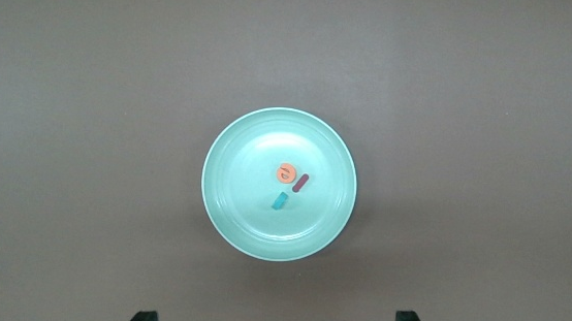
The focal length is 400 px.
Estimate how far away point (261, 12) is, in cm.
52.0
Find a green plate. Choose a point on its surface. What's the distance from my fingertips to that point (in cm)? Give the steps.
Where the fingertips would meet: at (278, 319), depth ≈ 16.4 cm
Green plate: at (242, 187), depth ≈ 53.3 cm
Ahead = object depth − fingertip depth = 53.3 − 16.4 = 36.9 cm
Right of the fingertips ≈ -7.1 cm
Down from the fingertips ≈ -3.7 cm
Straight-line distance = √(ahead² + right² + down²) = √(36.9² + (-7.1)² + (-3.7)²) = 37.8 cm
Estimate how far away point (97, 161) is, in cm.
54.1
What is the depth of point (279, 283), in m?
0.547
